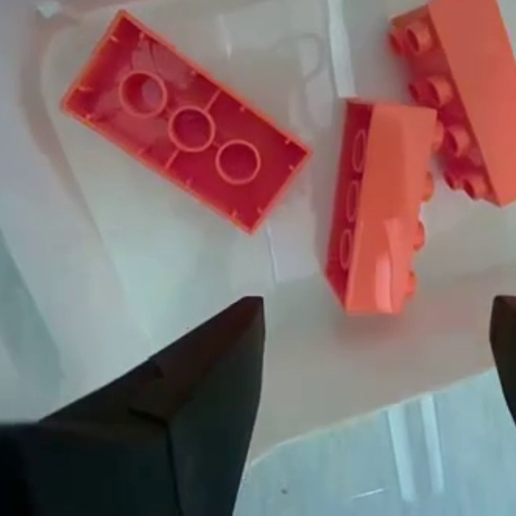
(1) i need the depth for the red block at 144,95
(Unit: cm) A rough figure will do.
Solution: It's roughly 14 cm from the lens.
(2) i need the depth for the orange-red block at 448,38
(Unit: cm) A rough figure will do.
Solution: It's roughly 15 cm from the lens.
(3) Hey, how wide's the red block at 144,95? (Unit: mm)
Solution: I'd say 31 mm.
